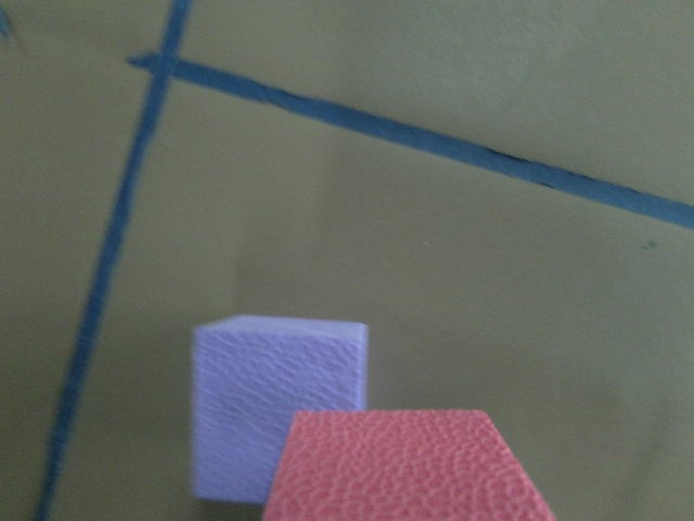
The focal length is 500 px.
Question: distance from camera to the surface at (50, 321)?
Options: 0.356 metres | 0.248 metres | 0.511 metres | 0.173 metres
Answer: 0.248 metres

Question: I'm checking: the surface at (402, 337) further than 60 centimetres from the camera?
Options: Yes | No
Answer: No

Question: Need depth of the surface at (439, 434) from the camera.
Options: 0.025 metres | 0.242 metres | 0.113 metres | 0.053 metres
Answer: 0.113 metres

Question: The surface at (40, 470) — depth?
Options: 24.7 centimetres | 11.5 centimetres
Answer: 24.7 centimetres

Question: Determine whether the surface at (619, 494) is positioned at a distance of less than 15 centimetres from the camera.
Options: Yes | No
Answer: No

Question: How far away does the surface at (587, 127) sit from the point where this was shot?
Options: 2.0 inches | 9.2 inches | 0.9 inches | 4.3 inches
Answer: 9.2 inches

